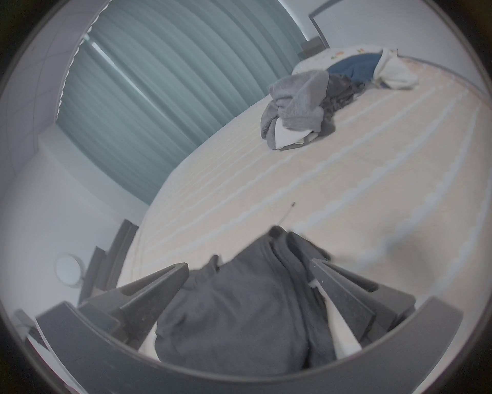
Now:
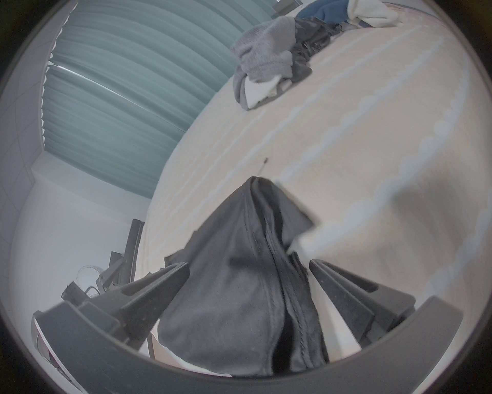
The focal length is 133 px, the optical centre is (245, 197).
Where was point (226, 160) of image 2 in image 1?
[250, 193]
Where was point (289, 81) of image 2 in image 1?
[316, 134]
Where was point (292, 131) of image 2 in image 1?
[317, 184]
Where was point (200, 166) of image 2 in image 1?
[217, 189]
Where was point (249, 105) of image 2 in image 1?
[277, 147]
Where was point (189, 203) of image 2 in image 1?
[203, 224]
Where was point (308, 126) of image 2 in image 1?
[331, 183]
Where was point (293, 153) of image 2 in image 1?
[317, 204]
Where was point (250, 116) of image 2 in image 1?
[276, 156]
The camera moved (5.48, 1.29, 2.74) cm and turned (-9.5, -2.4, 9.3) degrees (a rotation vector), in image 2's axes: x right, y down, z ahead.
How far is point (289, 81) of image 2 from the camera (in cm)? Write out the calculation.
Same point in image 1: (316, 134)
Lens distortion: too large to triangulate
Depth ≈ 18.6 cm
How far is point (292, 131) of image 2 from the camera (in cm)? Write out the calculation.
Same point in image 1: (317, 184)
Lens distortion: too large to triangulate
Depth ≈ 15.5 cm
